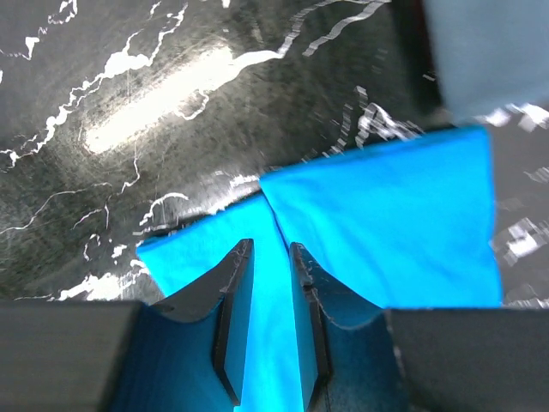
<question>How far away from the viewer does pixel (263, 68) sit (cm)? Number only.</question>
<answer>18.8</answer>
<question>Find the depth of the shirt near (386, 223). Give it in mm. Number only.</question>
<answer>213</answer>
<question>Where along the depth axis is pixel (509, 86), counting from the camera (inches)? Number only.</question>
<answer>5.9</answer>
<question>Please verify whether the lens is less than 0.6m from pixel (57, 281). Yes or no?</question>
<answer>yes</answer>
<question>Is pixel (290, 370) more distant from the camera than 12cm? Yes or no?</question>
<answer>yes</answer>
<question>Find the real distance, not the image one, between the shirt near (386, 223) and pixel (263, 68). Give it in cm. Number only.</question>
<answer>12.0</answer>
